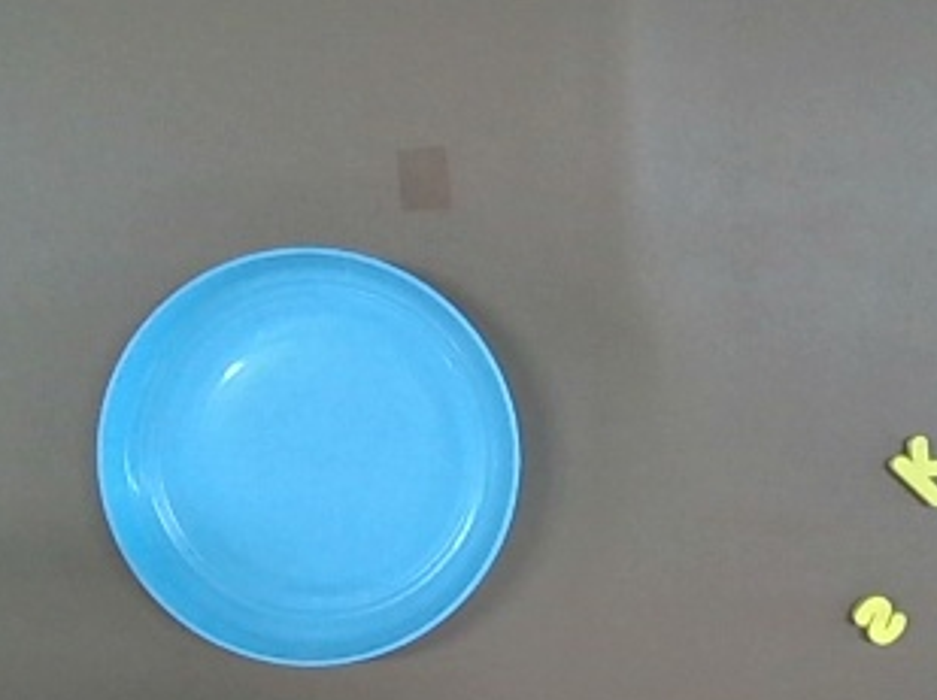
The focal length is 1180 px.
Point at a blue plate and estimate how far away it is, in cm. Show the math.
Pixel: (310, 459)
Opposite edges: (95, 457), (520, 457)
Span in the image = 520 − 95 = 425 px
Real span ≈ 19.8 cm
Distance from the camera = focal length × real span ÷ span in the image = 1180 × 19.8 ÷ 425 = 55.0 cm
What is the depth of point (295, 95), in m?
0.563
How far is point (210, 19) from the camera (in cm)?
55.9
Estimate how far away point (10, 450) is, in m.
0.571
